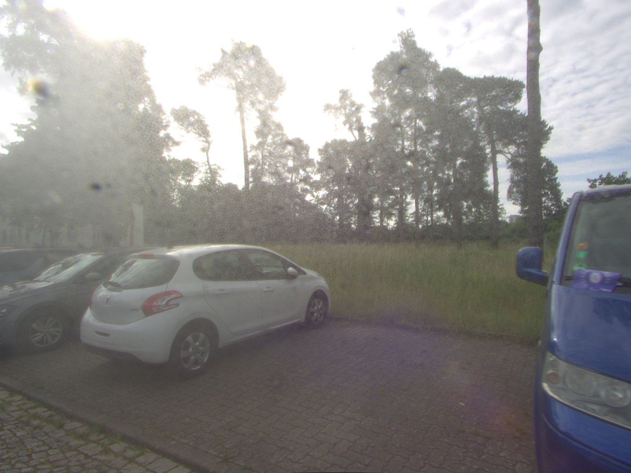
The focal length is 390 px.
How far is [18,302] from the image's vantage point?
18.6 feet

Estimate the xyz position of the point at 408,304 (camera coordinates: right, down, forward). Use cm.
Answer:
(174, 122, 712)

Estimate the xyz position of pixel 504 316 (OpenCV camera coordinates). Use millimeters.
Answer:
(3189, 1295, 6374)

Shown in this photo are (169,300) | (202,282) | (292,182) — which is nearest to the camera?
(169,300)

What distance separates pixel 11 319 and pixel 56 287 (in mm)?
675

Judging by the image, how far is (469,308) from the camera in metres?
6.44

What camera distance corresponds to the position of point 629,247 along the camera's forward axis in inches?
120

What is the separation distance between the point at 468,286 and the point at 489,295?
598 millimetres

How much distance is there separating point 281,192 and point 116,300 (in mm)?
62343

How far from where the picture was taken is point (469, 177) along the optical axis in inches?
2007

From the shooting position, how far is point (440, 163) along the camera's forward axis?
4672 centimetres

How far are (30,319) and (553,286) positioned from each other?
21.6 feet

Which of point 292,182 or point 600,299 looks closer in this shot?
point 600,299

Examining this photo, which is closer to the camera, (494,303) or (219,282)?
(219,282)

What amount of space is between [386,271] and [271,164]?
53.2 meters

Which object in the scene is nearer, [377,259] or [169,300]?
[169,300]

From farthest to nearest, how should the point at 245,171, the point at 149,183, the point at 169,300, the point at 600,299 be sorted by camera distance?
the point at 149,183 → the point at 245,171 → the point at 169,300 → the point at 600,299

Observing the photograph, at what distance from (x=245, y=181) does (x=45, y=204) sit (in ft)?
49.9

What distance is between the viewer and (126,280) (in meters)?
4.67

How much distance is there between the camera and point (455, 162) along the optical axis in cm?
4438

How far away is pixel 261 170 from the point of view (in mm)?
64943

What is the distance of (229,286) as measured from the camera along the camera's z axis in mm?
5033

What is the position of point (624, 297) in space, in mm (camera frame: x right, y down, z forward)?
(1598, 304, 1926)
